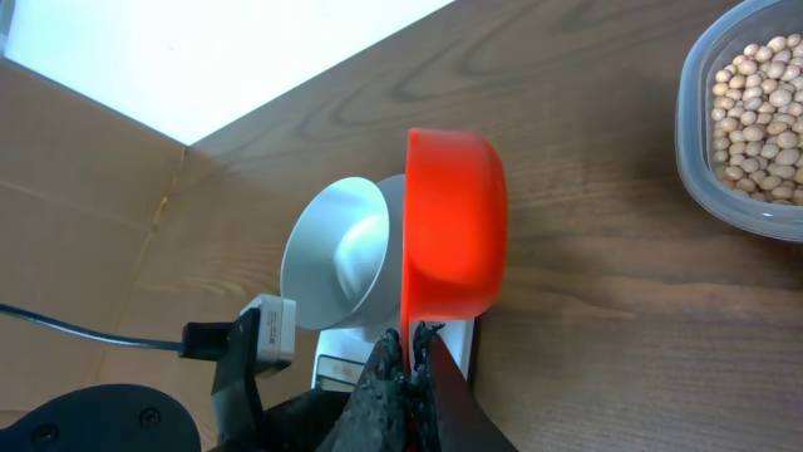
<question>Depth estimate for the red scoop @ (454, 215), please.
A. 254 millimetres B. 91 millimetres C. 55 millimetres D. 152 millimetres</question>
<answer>B</answer>
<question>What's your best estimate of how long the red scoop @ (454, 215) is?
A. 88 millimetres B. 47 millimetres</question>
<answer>B</answer>
